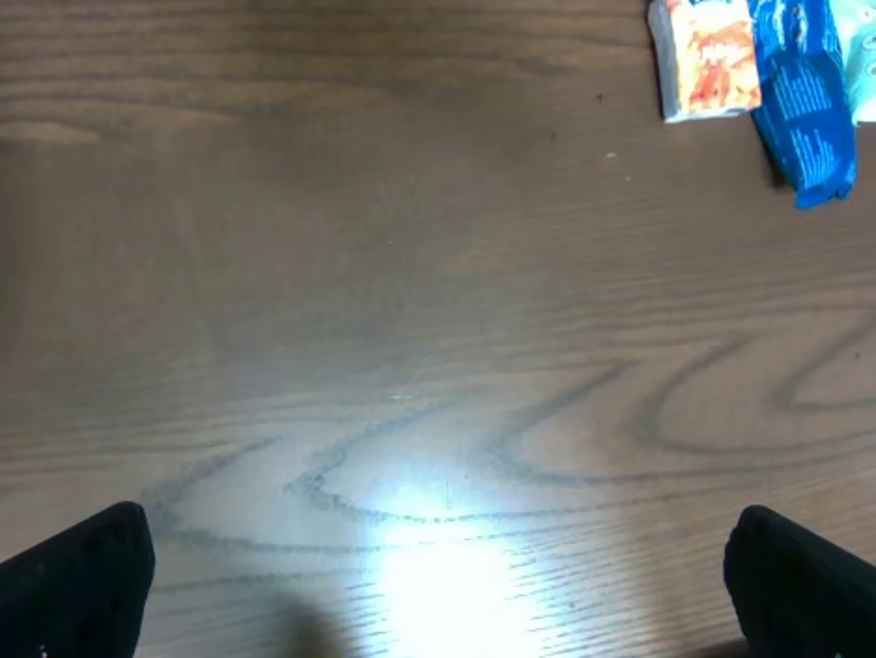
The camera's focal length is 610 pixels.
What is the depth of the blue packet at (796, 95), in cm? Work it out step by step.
True span ≈ 5.1 cm
Edges: (762, 101), (843, 88)
Span in pixels = sqrt((843 - 762)^2 + (101 - 88)^2) = 82 px
Depth = focal length * true span / span in pixels = 610 * 5.1 / 82 = 37.9 cm
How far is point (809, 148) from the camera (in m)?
0.367
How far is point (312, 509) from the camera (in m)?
0.356
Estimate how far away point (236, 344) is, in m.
0.346
